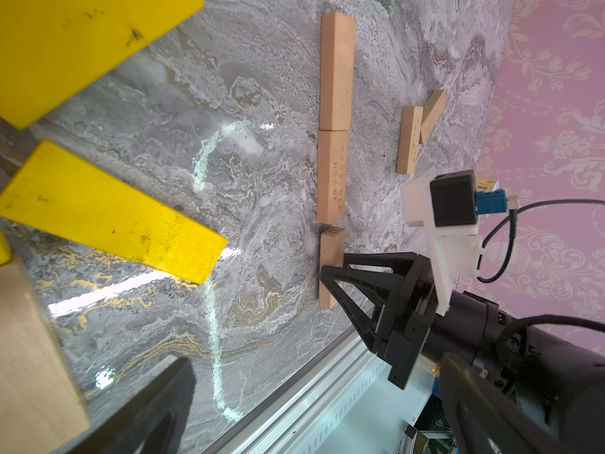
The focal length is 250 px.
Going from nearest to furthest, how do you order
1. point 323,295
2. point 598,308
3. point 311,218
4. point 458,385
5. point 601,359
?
point 458,385 → point 601,359 → point 311,218 → point 323,295 → point 598,308

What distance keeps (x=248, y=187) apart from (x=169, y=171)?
51 mm

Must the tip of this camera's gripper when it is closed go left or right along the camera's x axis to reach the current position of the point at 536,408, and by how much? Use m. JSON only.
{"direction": "right", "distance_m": 0.109}

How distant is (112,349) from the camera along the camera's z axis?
5.80 inches

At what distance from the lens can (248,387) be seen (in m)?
0.232

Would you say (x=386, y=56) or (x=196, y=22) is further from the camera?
(x=386, y=56)

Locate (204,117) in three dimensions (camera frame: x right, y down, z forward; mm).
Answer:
(-56, -59, 148)

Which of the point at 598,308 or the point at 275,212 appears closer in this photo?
the point at 275,212

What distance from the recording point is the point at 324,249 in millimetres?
241

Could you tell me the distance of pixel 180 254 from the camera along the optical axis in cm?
14.5

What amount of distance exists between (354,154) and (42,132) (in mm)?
216

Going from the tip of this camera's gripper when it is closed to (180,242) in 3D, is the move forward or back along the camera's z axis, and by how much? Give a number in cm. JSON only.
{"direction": "forward", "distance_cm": 4.7}

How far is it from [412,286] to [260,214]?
126 mm

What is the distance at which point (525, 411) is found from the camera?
0.428ft

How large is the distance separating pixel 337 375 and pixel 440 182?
28.6cm

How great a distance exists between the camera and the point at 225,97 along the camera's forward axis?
153 mm

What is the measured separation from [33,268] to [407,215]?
204 mm

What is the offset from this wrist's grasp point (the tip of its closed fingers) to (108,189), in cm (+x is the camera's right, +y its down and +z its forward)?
(-9.0, -6.4, 2.0)

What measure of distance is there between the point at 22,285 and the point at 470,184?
0.226m

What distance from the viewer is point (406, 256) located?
231mm

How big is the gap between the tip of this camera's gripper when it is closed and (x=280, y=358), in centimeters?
17.5

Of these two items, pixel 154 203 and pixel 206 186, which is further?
pixel 206 186

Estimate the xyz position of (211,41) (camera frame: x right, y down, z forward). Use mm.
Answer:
(-49, -95, 140)

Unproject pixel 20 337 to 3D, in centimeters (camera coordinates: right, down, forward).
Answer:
(-11.3, 4.2, 10.9)

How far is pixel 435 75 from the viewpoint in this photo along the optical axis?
331 mm

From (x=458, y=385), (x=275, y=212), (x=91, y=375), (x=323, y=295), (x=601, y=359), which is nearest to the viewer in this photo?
(x=458, y=385)

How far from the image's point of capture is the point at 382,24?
0.758 feet
